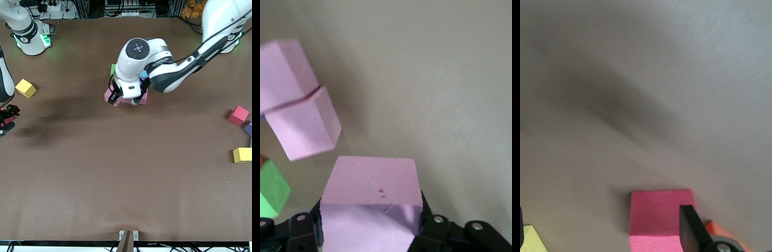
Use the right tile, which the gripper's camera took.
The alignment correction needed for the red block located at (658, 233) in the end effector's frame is 4.4 centimeters to the right and 4.6 centimeters down.
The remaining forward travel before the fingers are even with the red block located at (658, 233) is 5.0 centimeters.
